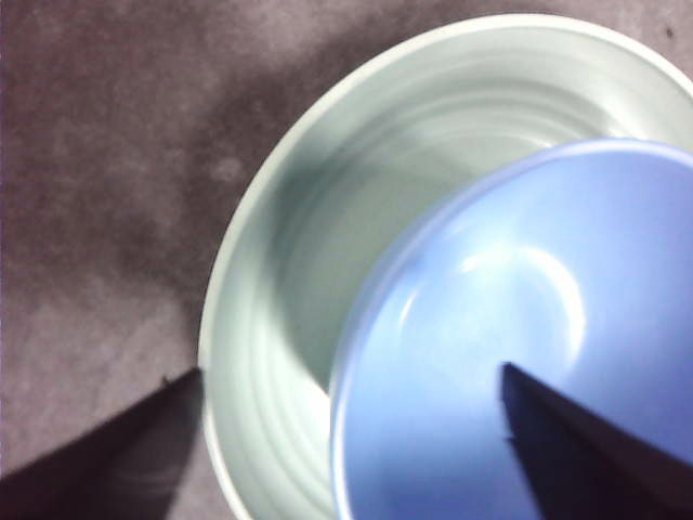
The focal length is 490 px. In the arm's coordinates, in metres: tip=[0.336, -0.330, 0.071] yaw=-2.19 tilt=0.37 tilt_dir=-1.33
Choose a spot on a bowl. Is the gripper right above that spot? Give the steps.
Bowl: pixel (474, 94)
Spot straight below the gripper: (328, 341)
Offset right in the image ≈ 0.046 m
Offset up in the image ≈ 0.079 m
Image right, in the arm's axes = (cos(yaw), sin(yaw)) = (cos(-2.19), sin(-2.19)) = (-0.580, -0.814)
Image up, in the arm's axes = (-sin(yaw), cos(yaw)) = (0.814, -0.580)
Move = offset right * image right + offset up * image up = 0.046 * (-0.580, -0.814) + 0.079 * (0.814, -0.580) = (0.038, -0.083) m
Target = tip + move = (0.336, -0.330) + (0.038, -0.083) = (0.374, -0.413) m
Distance to move = sqrt(0.038^2 + (-0.083)^2) = 0.091 m
Lined up (within 0.02 m)? 0.091 >= 0.02, so no
